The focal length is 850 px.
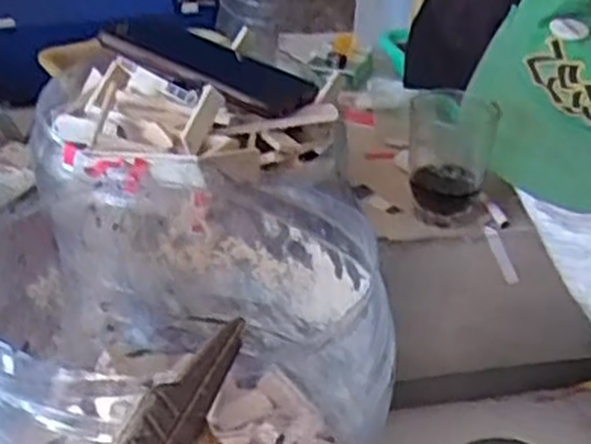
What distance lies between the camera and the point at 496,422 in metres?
0.780

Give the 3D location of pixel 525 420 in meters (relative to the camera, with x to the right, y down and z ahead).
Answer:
(0.216, 0.187, 0.780)

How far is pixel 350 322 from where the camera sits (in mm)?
551

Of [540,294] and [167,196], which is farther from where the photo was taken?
[540,294]

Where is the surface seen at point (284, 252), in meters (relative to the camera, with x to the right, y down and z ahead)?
(-0.007, 0.021, 0.578)

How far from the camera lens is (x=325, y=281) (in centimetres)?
56.4

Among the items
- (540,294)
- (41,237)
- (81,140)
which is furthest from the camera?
(540,294)

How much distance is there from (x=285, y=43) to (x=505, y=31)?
387mm

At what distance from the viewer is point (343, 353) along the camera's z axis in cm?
56.2

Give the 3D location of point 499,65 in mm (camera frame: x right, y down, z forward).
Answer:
(166, -127, 680)

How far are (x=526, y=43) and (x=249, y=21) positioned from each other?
63.2 cm

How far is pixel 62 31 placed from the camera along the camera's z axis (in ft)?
4.150

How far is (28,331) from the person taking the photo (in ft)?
1.809

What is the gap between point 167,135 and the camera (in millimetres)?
593

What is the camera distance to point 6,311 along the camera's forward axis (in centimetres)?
53.3

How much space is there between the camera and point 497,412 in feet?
2.583

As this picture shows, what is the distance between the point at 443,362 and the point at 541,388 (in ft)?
0.449

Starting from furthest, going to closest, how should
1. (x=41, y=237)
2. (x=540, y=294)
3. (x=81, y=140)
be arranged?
(x=540, y=294) → (x=81, y=140) → (x=41, y=237)

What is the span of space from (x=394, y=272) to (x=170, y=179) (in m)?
0.211

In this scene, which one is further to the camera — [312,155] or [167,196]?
[312,155]

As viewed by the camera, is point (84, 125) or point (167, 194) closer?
point (167, 194)

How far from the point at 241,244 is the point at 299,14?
0.697 meters

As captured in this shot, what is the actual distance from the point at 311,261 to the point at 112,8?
32.60 inches
